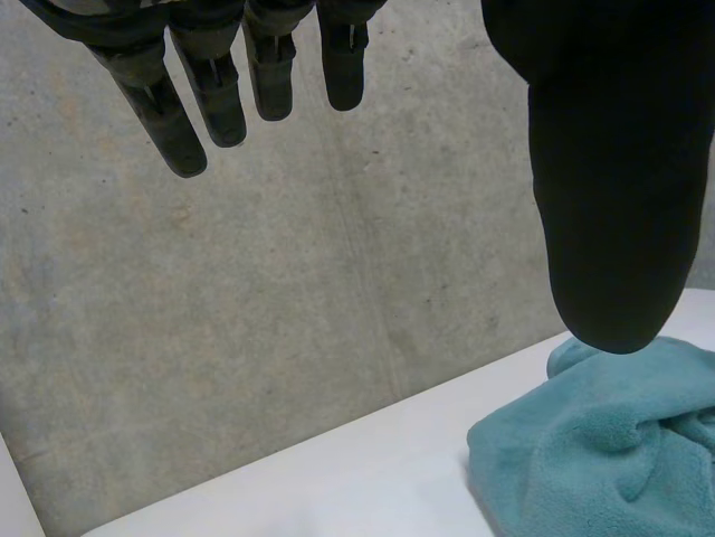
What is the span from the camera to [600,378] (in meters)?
0.471

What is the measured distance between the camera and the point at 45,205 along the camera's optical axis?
1.993 feet

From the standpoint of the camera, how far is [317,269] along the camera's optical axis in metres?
0.723

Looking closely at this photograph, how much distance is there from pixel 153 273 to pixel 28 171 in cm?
21.2

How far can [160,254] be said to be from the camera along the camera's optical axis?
65.3 cm

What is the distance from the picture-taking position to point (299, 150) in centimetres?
70.2

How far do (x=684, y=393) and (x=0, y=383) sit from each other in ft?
2.738

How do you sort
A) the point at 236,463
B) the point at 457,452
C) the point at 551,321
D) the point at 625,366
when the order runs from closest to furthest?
the point at 625,366
the point at 457,452
the point at 236,463
the point at 551,321

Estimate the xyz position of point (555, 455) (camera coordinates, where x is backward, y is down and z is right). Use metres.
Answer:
(-0.409, 0.173, 0.185)

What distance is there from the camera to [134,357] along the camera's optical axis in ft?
2.143

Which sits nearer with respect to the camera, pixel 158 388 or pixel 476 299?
pixel 158 388

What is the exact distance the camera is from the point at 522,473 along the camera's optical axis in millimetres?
444

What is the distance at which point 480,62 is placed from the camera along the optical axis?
78.2 cm

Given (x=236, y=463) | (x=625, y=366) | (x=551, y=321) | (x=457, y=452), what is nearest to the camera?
(x=625, y=366)

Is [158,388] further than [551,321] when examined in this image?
No

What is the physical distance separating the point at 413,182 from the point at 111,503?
697mm

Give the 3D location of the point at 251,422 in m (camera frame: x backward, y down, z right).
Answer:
(-0.707, 0.243, -0.172)

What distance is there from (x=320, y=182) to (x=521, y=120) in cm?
40.3

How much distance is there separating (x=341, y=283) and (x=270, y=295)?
11.7 cm

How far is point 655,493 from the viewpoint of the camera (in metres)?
0.383

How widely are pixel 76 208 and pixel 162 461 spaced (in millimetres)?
399

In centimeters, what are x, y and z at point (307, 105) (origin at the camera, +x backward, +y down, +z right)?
(-70.0, -26.6, -8.1)

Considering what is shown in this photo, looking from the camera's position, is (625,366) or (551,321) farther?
(551,321)
